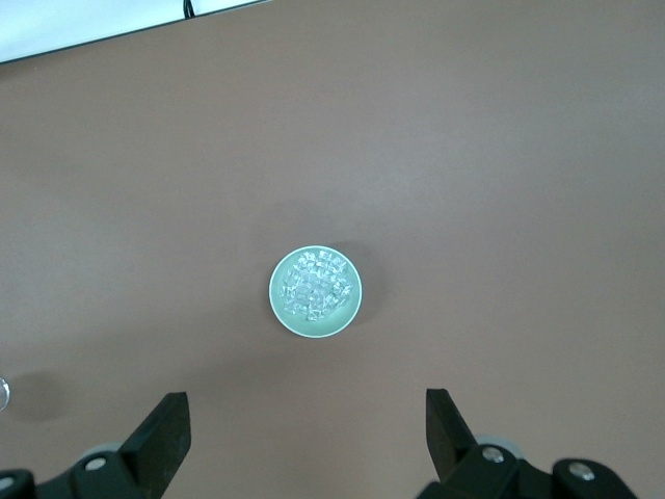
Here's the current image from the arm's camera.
(1) please estimate depth for the spot at pixel (271, 394)
Solution: The spot at pixel (271, 394) lies at roughly 64.7 cm from the camera.
(2) So which is further, the spot at pixel (155, 440) or the spot at pixel (280, 78)?
Solution: Given the spot at pixel (155, 440) and the spot at pixel (280, 78), the farther one from the lens is the spot at pixel (280, 78).
(3) Given 100 cm, is the bowl near (281, 303) nearer the camera than that?
Solution: yep
(4) In this picture, how far from the camera is the spot at pixel (192, 453)?
Solution: The camera is separated from the spot at pixel (192, 453) by 65.4 cm.
(5) depth from camera for the spot at pixel (361, 314)
Solution: The estimated depth of the spot at pixel (361, 314) from the camera is 63.7 cm.
(6) how far is the spot at pixel (192, 147) from the bowl near (281, 303) in real life
Solution: From the bowl near (281, 303) to the spot at pixel (192, 147) it is 28.1 cm.
